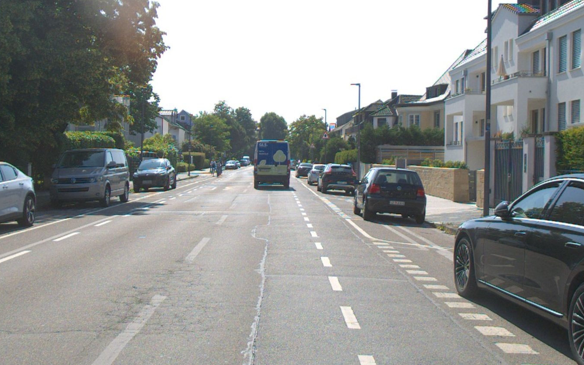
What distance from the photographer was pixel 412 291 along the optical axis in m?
8.58

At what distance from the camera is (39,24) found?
85.8 feet

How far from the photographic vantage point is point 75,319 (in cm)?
652

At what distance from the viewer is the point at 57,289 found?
802cm

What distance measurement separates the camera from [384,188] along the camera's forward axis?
19.1 metres

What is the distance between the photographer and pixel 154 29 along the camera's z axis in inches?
1197

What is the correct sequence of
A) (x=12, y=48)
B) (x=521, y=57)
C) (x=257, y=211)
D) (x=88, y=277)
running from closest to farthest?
(x=88, y=277) < (x=257, y=211) < (x=12, y=48) < (x=521, y=57)

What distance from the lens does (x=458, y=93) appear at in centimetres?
4621

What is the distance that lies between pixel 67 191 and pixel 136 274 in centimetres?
1429

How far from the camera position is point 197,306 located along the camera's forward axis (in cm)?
745

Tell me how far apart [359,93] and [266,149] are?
677 cm

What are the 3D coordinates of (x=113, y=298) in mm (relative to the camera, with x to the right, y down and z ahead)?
(-1956, 1213, 7622)

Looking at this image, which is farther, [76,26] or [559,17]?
[559,17]

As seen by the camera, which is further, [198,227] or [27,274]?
[198,227]

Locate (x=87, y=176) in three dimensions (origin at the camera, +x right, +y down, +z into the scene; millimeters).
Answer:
(-6699, -186, 22618)

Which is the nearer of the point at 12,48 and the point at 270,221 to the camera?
the point at 270,221

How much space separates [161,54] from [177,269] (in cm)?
2183

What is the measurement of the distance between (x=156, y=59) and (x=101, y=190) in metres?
9.35

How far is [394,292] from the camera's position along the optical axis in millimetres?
8446

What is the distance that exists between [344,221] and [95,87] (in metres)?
13.6

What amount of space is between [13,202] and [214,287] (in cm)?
844

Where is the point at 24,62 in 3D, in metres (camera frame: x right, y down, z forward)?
(-10.71, -4.56, 27.40)

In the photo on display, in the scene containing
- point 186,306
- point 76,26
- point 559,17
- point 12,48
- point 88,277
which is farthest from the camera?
point 559,17
